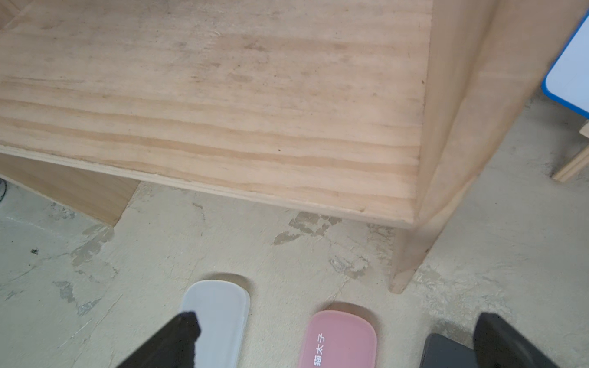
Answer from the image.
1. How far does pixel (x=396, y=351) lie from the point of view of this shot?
Approximately 11.9 inches.
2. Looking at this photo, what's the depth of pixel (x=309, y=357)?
12.6 inches, roughly.
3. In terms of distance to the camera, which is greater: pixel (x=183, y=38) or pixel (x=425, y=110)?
Pixel (x=183, y=38) is deeper.
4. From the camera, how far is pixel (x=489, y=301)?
It's about 11.8 inches away.
